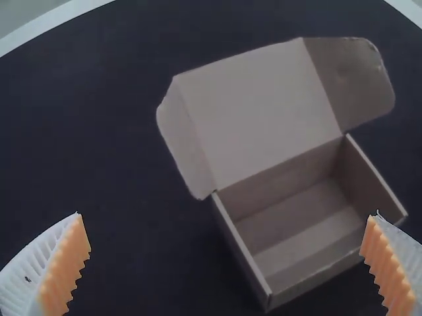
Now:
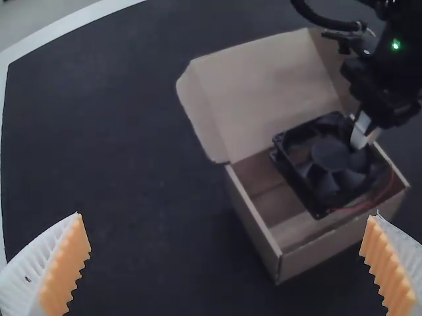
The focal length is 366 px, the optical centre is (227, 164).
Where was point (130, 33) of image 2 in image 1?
[112, 32]
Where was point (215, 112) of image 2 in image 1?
[201, 134]
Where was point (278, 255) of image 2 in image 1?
[268, 294]
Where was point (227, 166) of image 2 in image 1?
[213, 195]
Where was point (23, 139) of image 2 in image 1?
[2, 148]
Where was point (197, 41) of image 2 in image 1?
[182, 42]
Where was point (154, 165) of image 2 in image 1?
[136, 182]
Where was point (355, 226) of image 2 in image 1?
[349, 259]
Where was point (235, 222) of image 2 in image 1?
[221, 247]
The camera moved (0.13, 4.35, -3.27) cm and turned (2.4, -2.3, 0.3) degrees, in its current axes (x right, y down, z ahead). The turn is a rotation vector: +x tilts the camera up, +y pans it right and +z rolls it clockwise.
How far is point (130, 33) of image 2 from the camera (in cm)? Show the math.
In image 1: (112, 32)
Lens distortion: too large to triangulate
Depth by eye: about 76.7 cm
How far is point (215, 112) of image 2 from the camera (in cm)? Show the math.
In image 1: (201, 134)
Lens distortion: small
Without the rotation = (201, 134) rotated by (-2.4, 2.3, -0.3) degrees = (216, 150)
Parallax in y = 150 - 112 = 38 px
Pixels from centre = 150 - 164 = -14 px
Depth = (focal length * move down - pixels from centre * move ahead) / parallax = (366 * 4.35 - (-14) * (-3.27)) / 38 = (1592.1 - 45.78) / 38 = 1546.32 / 38 = 40.7 cm
